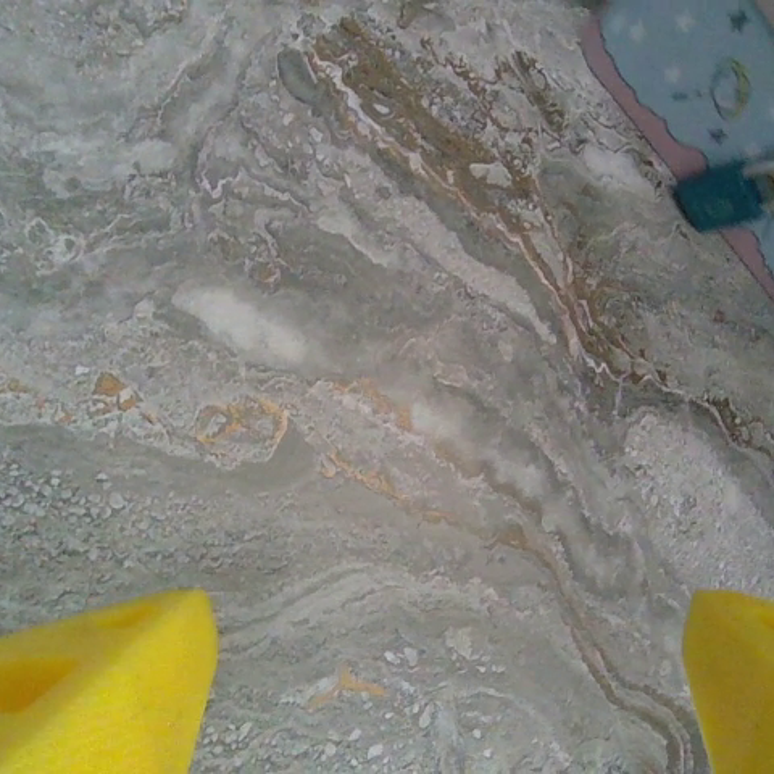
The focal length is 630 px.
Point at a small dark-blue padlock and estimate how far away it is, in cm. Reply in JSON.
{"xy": [724, 197], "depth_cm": 24.6}
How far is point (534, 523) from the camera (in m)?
0.196
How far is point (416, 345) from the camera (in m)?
0.181
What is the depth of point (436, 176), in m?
0.192
